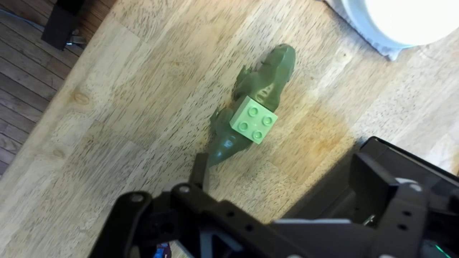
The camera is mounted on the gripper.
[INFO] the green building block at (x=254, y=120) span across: 4 centimetres
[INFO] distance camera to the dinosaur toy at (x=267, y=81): 25 centimetres
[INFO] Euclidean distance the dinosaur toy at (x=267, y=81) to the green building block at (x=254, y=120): 4 centimetres
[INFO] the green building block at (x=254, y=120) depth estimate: 24 centimetres
